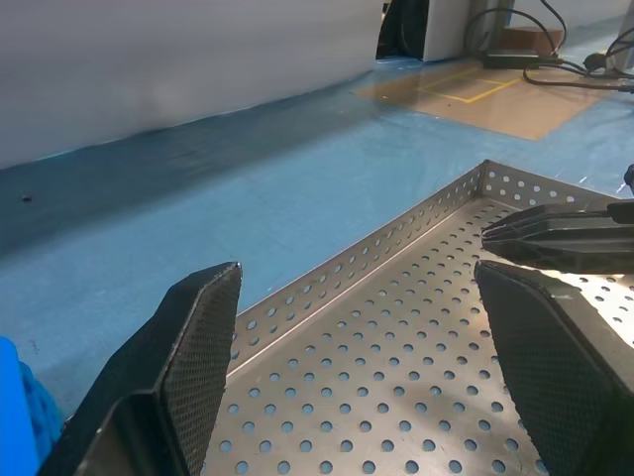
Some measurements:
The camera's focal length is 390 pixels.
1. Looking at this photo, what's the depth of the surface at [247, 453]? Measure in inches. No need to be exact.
The depth is 8 in.
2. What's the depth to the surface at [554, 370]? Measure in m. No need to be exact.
The surface at [554, 370] sits about 0.07 m away.
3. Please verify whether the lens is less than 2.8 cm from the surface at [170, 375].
no
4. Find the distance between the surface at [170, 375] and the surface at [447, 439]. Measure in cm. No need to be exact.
It's about 19 cm.
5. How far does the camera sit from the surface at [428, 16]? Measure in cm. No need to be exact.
About 92 cm.
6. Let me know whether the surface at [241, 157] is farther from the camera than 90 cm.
no
